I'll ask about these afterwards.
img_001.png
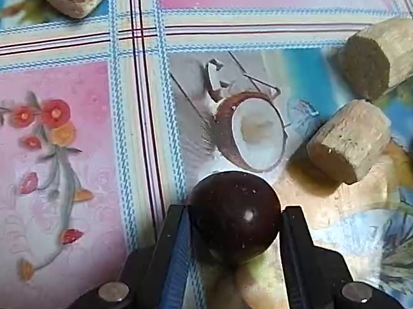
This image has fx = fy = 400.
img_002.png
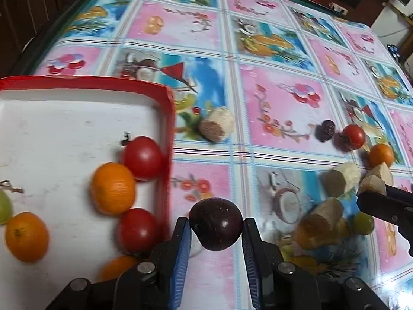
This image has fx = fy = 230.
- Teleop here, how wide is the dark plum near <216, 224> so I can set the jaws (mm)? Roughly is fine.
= 26
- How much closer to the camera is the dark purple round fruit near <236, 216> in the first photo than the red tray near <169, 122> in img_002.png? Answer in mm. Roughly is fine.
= 71
